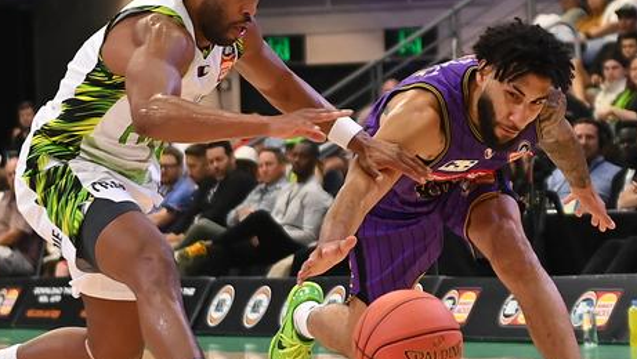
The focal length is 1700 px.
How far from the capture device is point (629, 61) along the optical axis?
14750 mm

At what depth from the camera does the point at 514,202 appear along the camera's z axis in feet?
21.4

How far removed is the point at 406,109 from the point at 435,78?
9.3 inches

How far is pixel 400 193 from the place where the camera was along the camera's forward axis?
21.8 feet

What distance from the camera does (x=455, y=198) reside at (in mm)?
6562

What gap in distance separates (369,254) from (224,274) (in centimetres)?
811

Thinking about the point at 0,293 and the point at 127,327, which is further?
the point at 0,293

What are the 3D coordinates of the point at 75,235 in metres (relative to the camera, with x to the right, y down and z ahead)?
(-0.79, 0.18, 5.51)

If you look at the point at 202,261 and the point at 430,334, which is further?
the point at 202,261

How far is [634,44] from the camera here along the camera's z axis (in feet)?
47.9

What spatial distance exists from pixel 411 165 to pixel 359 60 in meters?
19.0

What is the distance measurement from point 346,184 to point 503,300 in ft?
21.0

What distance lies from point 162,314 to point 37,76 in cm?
2157

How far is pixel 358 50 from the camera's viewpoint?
2460cm

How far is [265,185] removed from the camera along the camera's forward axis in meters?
15.2

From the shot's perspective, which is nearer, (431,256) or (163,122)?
(163,122)

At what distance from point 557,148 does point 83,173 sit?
1848 mm

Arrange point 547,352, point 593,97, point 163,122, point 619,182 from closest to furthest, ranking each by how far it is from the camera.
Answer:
point 163,122
point 547,352
point 619,182
point 593,97

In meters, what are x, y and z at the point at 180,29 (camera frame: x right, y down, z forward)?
(-0.45, -0.48, 5.48)

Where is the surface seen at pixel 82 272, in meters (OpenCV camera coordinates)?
(-0.78, 0.31, 5.65)

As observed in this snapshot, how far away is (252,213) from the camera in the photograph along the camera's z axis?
1404cm

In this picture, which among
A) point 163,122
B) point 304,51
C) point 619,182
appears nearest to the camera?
point 163,122

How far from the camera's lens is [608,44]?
1561 centimetres
